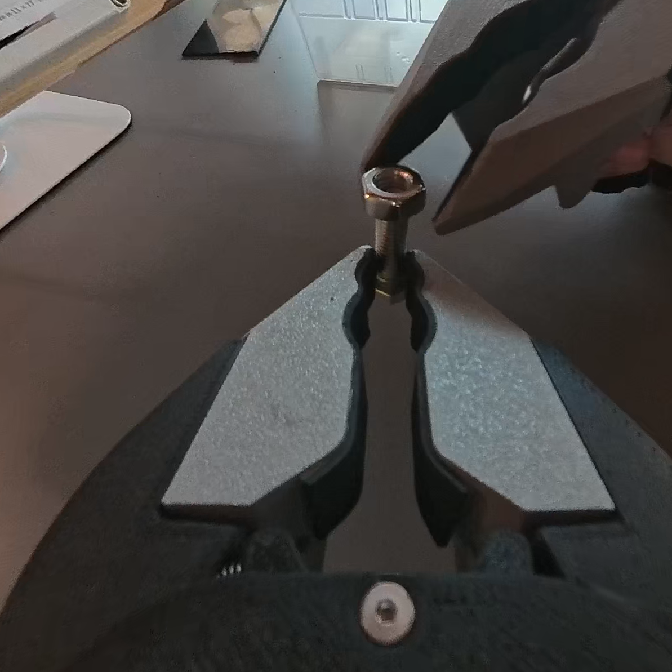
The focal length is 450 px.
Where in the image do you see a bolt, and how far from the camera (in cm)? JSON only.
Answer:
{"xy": [385, 244], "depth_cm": 12.4}

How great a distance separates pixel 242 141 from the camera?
32.5 cm

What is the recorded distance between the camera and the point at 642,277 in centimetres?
20.7

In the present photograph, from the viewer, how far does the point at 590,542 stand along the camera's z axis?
5.9 cm

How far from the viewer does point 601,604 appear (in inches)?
1.99

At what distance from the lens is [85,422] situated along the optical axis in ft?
0.729

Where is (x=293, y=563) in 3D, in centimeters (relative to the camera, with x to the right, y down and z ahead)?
(-0.5, 2.8, 6.1)

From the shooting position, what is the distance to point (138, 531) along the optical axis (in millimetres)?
68

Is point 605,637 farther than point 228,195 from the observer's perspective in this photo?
No

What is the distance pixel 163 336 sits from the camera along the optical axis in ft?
0.792

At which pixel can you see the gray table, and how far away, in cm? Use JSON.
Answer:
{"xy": [144, 223], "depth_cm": 29.2}

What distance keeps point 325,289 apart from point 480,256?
0.148m

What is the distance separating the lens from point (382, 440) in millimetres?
191

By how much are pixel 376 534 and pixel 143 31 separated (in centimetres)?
51.6

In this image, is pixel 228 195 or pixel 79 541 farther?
pixel 228 195

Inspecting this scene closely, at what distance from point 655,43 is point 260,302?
0.193 metres

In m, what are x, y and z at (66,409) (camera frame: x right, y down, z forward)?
(-0.120, 0.031, 0.228)

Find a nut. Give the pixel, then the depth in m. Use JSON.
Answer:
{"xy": [393, 187], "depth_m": 0.117}
